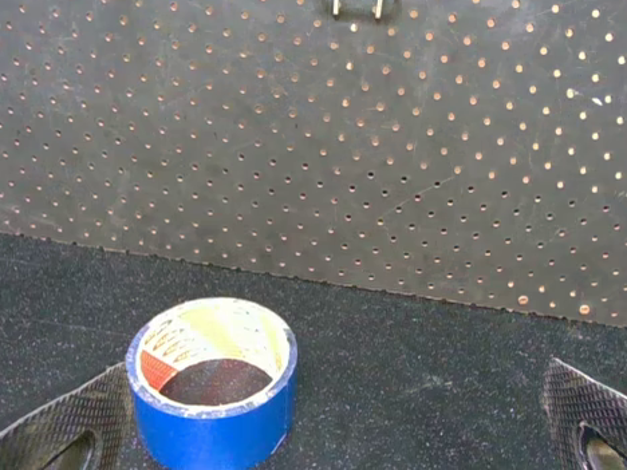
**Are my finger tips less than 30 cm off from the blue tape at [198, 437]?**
yep

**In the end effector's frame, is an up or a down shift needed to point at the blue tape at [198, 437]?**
down

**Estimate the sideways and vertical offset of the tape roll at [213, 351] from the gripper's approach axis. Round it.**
9 cm left / 14 cm down

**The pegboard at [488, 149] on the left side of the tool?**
nope

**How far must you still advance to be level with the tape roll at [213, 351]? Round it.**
approximately 15 cm

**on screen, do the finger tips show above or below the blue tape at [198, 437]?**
above

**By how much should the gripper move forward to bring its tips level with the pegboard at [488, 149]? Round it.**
approximately 24 cm

